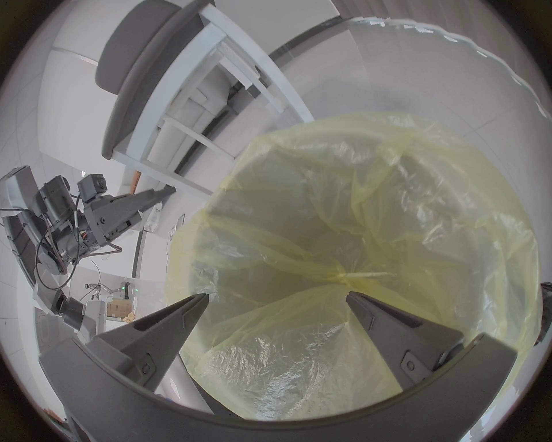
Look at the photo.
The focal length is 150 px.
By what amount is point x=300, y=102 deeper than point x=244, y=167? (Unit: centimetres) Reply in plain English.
Just about 13.1 centimeters.

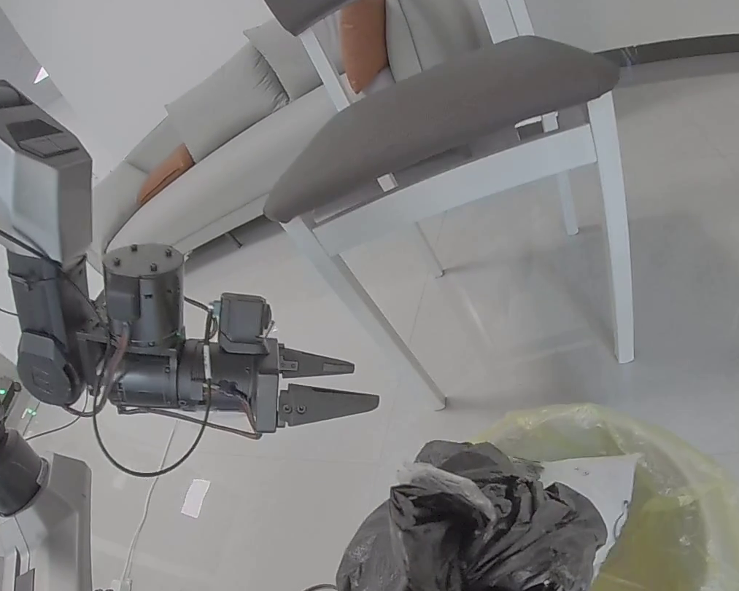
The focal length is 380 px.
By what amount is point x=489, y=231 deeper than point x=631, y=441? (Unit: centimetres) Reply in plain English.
Just about 72.2 centimeters.

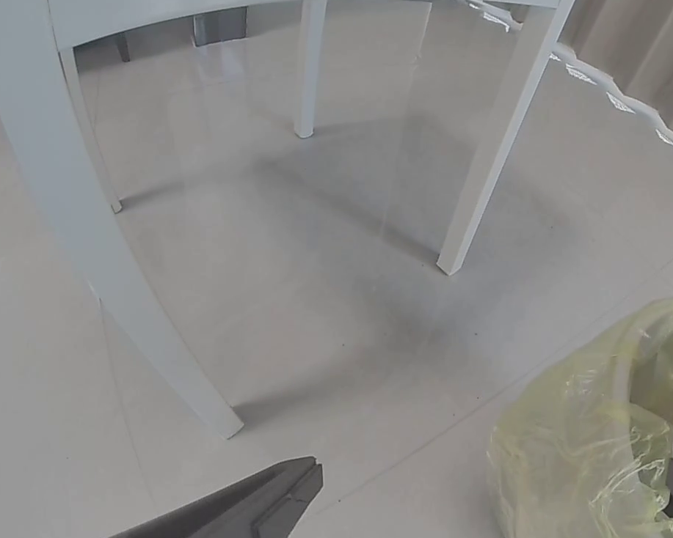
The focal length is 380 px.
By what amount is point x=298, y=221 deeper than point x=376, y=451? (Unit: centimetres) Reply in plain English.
Just about 19.5 centimeters.

